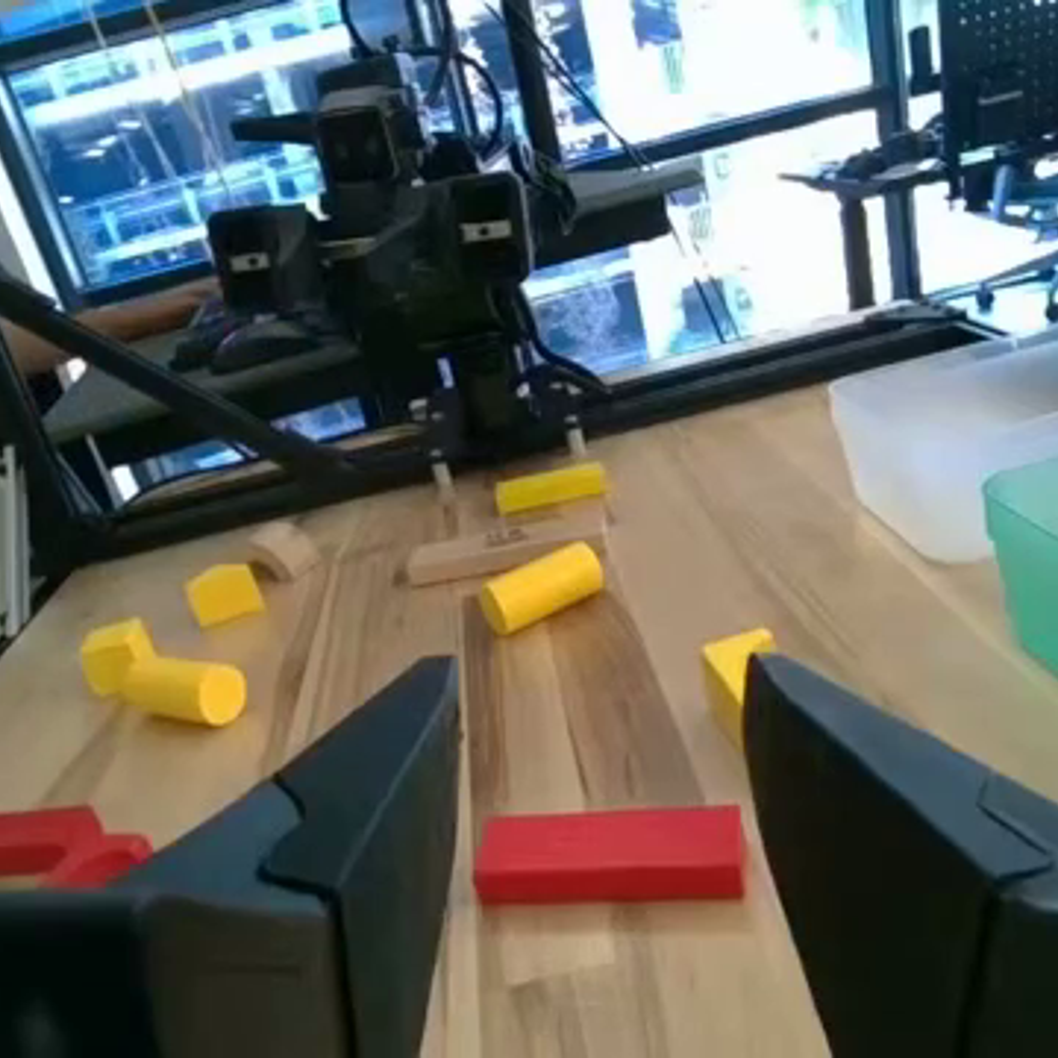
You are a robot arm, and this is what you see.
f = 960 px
Scanning the picture right to left like Arabic text, which would you reach first, the yellow block near (718, 665) or the yellow cylinder near (553, 583)?
the yellow block
If the yellow cylinder near (553, 583) and the red bar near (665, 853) were lined up directly in front of the lens without changing how far each is from it, which would stay fully visible, the yellow cylinder near (553, 583) or the red bar?
the red bar
Quick one: tapping the yellow block near (718, 665) to move it farther from the yellow cylinder near (553, 583). left or right side, as seen in the image?
left
Pushing the yellow cube near (221, 592) in a straight line until it touches the red bar: which way does the yellow cube near (221, 592) travel in the camera's view, left or right?
right
If the red bar were mistakenly moved to exactly where the yellow cube near (221, 592) is, would it shift to the left or right?
left
To get the yellow cube near (221, 592) sharp after focusing on the yellow block near (718, 665), would the focus have to move closer in?
no
